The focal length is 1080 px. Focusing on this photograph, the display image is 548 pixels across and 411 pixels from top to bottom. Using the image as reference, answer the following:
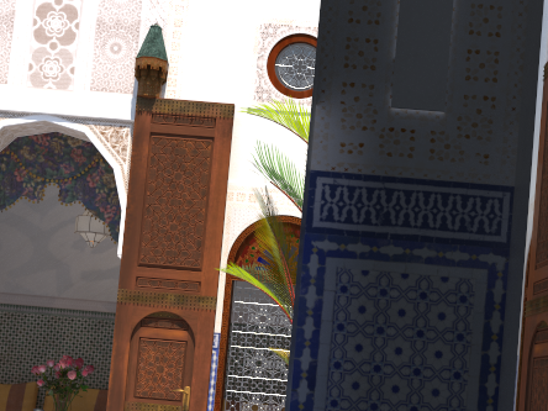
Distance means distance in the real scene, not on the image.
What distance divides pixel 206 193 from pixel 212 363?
988mm

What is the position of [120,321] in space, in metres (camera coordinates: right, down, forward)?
(-0.88, 0.67, 6.24)

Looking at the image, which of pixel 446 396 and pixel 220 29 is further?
pixel 220 29

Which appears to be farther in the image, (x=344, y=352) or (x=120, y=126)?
(x=120, y=126)

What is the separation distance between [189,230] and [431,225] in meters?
4.73

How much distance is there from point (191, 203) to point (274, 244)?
94cm

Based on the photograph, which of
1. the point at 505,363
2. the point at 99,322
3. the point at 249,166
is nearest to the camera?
the point at 505,363

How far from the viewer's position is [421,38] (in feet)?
5.55

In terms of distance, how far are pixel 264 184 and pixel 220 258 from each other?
515 millimetres

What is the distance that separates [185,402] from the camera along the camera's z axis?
6.14m

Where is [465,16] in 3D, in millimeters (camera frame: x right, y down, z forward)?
(296, -287, 1701)

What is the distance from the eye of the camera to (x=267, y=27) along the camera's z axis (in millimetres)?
6567

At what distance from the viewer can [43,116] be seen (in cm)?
655

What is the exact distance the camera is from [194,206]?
634 centimetres

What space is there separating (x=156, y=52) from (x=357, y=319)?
5.02 m

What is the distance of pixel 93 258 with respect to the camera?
874cm

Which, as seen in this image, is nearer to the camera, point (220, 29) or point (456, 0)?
point (456, 0)

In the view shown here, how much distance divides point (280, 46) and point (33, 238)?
10.6 feet

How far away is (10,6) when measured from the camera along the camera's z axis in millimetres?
6685

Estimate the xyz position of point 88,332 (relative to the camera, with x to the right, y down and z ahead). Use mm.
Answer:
(-1480, 1017, 8627)

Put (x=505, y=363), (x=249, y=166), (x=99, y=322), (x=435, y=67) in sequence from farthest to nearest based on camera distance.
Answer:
(x=99, y=322) → (x=249, y=166) → (x=435, y=67) → (x=505, y=363)

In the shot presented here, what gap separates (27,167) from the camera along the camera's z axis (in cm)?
678

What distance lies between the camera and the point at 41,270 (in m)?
8.74
